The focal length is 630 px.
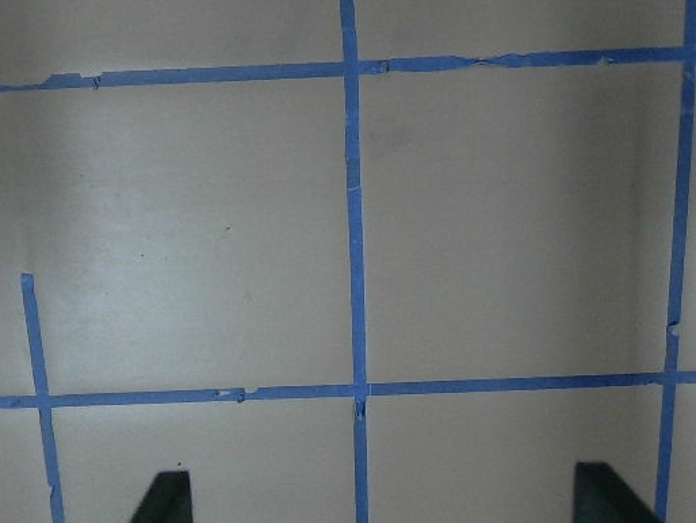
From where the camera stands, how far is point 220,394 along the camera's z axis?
486 millimetres

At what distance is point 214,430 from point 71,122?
10.03 inches

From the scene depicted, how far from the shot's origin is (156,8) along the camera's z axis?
0.427 m

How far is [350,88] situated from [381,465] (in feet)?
0.956

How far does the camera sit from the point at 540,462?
502 mm

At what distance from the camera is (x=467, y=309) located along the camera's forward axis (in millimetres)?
476

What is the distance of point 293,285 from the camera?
469mm

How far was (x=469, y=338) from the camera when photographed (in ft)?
1.576

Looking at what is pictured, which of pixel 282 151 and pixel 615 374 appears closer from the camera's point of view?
pixel 282 151

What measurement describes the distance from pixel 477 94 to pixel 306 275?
180 millimetres

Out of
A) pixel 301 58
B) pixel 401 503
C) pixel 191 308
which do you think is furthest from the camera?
pixel 401 503

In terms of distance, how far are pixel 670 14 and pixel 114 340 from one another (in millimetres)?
467

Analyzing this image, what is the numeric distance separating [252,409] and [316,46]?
276mm

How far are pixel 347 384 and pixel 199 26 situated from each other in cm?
28.3

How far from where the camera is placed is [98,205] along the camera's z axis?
1.490ft

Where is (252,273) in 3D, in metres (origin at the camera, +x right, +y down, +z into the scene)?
(-0.071, 0.009, 0.467)

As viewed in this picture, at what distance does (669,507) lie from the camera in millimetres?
513

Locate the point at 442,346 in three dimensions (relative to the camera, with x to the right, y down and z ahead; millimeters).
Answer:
(72, 65, 481)

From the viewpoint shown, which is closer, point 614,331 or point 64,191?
point 64,191

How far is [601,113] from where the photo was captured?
1.469 feet

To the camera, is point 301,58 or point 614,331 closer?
point 301,58

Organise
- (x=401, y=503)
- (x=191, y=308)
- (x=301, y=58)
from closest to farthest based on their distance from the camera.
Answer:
(x=301, y=58) → (x=191, y=308) → (x=401, y=503)

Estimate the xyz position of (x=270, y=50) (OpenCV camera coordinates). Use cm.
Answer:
(-5.5, -14.8, 43.5)
